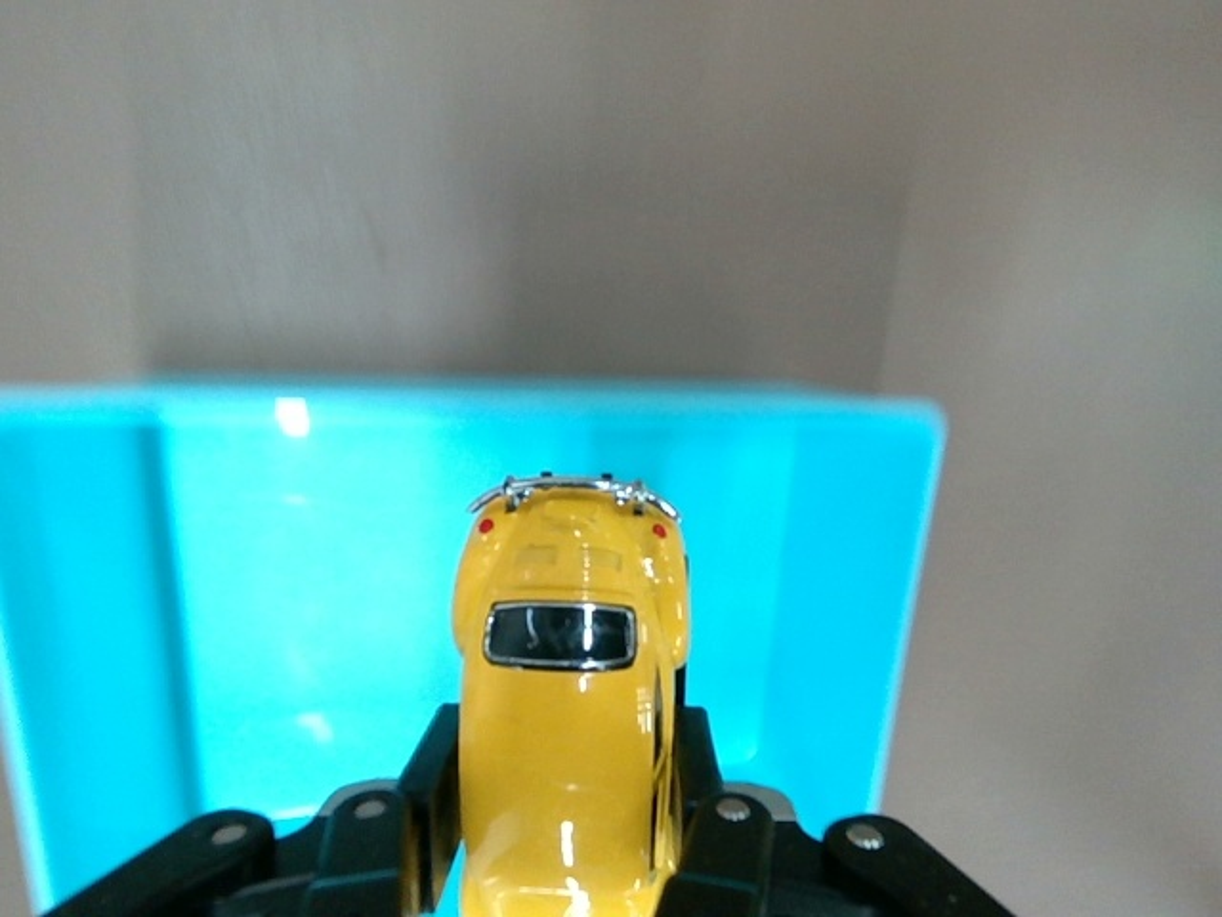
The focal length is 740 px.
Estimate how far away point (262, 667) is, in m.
0.349
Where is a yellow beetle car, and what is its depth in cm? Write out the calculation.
Pixel: (569, 593)
Endpoints: (463, 695), (678, 695)
Size in the image = 678 - 463 = 215 px
True size: about 4.0 cm
Depth = focal length * true size / size in the image = 740 * 4.0 / 215 = 13.8 cm
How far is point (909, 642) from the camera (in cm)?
43.3
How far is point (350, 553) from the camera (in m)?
0.343
